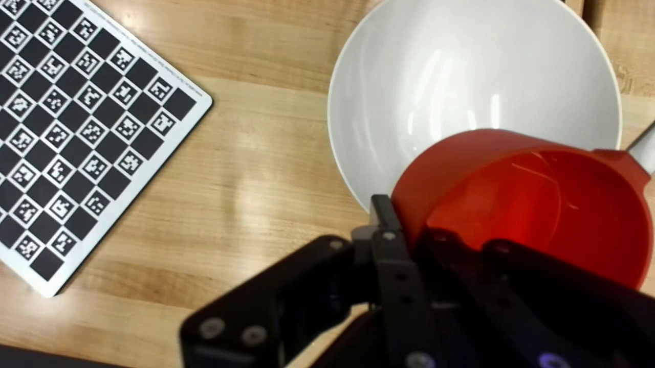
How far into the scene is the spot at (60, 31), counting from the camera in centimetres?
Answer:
Its depth is about 30.3 cm.
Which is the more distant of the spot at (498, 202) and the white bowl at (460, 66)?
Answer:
Farther: the white bowl at (460, 66)
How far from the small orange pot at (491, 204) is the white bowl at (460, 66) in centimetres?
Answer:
Close to 13.8 cm.
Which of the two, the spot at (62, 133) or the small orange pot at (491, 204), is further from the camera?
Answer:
That's the spot at (62, 133).
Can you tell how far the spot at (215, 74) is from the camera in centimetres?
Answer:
Depth: 30.5 cm.
